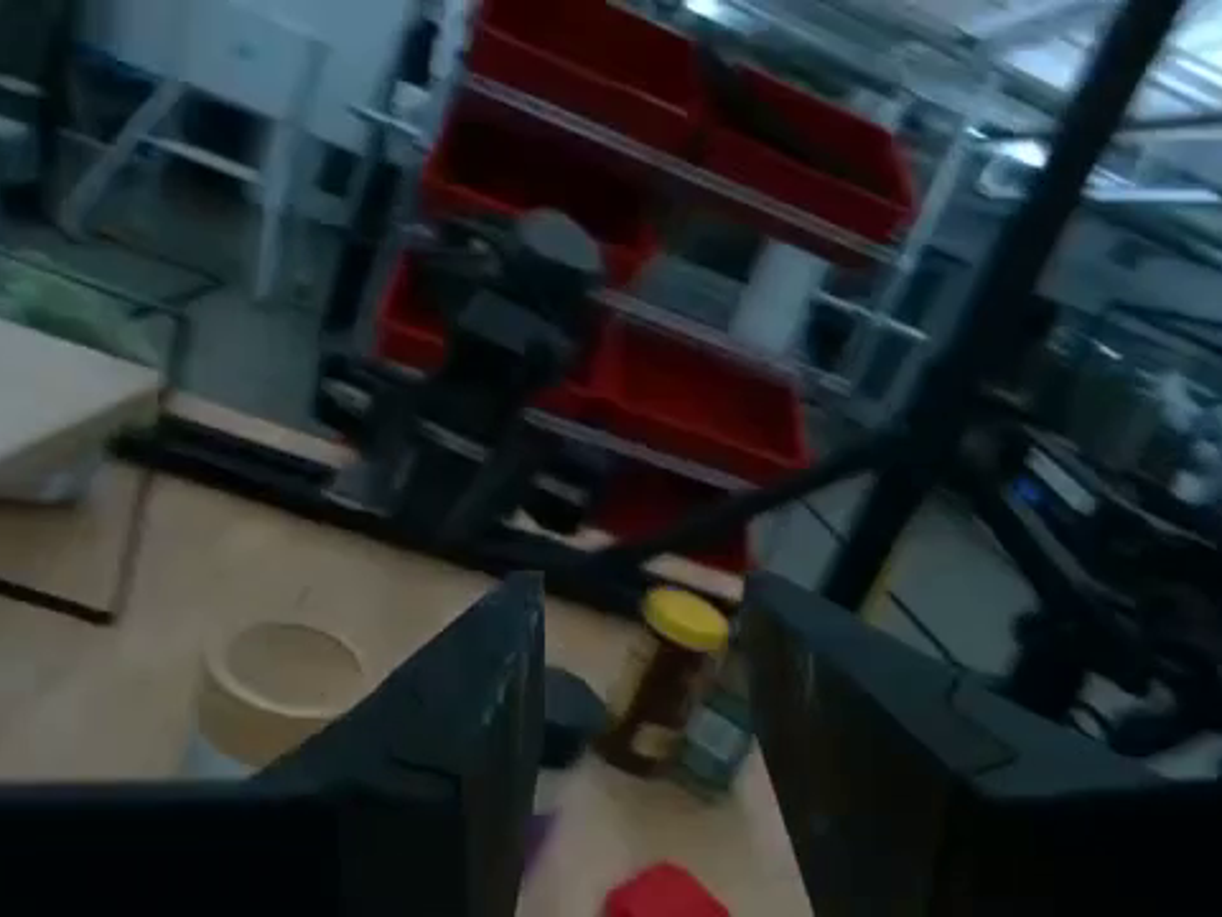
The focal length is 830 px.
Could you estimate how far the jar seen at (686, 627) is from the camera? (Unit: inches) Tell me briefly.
The range from the camera to the jar seen at (686, 627) is 18.5in.
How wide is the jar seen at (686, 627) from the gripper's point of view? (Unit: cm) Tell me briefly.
The true width of the jar seen at (686, 627) is 4.3cm.
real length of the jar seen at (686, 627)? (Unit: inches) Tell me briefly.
Along its longest axis, the jar seen at (686, 627) measures 4.5in.
